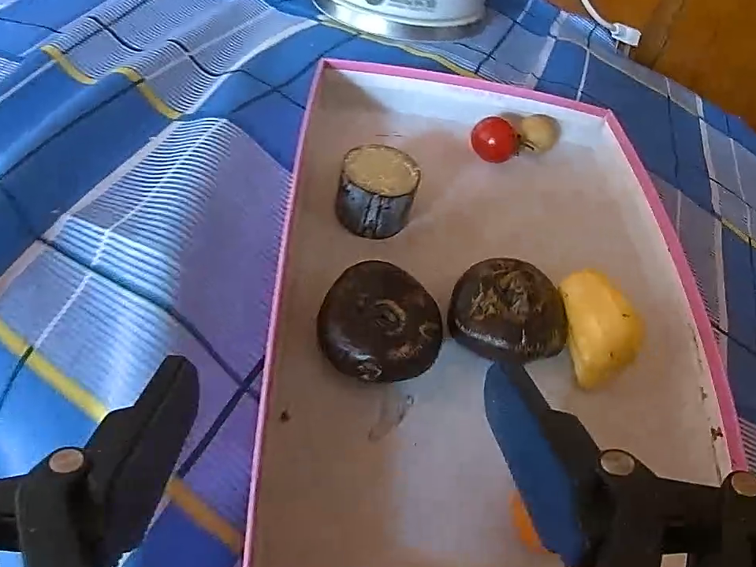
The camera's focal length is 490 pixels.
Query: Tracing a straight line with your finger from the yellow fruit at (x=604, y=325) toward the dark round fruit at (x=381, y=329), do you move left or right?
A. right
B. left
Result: B. left
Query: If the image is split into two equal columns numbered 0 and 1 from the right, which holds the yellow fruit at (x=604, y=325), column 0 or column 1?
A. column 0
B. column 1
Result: A. column 0
